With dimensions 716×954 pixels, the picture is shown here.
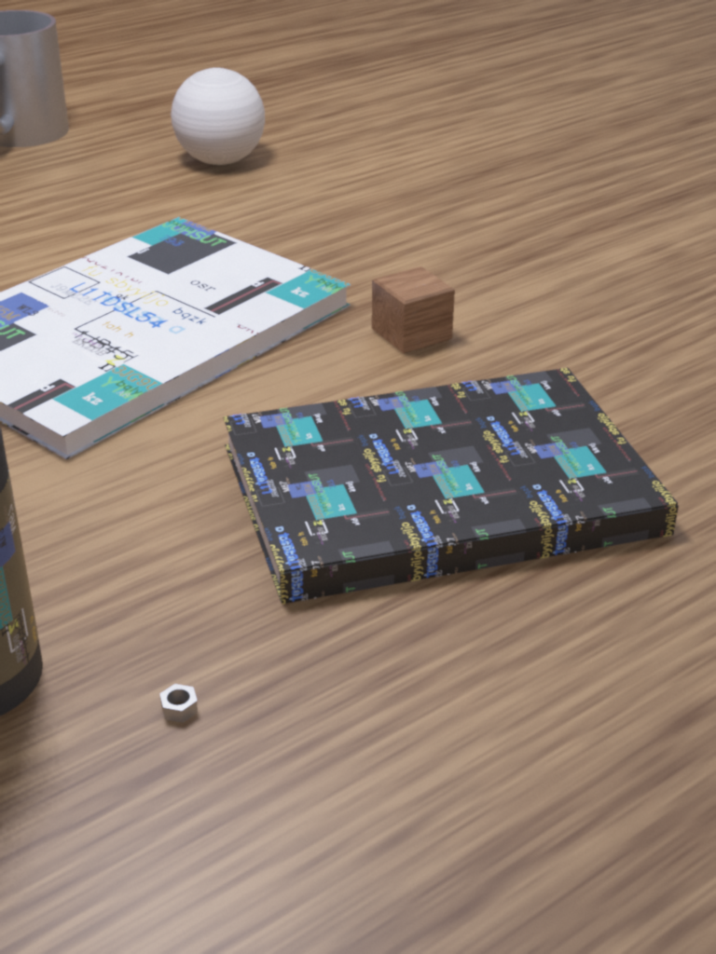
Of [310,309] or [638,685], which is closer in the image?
[638,685]

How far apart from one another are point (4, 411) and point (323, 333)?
18.6 cm

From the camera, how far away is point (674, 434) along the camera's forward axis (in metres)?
0.669

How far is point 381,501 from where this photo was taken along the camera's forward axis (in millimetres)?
591

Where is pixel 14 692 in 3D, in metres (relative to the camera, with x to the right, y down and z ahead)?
(-0.131, 0.082, 0.505)

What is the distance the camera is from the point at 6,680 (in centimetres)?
49.9

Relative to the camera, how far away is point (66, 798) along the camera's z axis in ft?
1.547

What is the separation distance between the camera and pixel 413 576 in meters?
0.571

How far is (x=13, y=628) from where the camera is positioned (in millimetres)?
492

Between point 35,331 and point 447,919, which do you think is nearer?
point 447,919

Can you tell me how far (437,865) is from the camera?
0.448 m

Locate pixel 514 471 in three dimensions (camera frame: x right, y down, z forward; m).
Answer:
(0.072, -0.002, 0.610)

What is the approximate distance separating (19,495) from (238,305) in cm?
19.0

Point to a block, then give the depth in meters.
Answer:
(412, 309), 0.720 meters

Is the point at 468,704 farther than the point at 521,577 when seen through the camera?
No

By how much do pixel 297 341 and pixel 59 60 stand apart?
381 mm

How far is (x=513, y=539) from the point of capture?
575mm

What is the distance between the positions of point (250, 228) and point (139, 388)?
0.755 ft
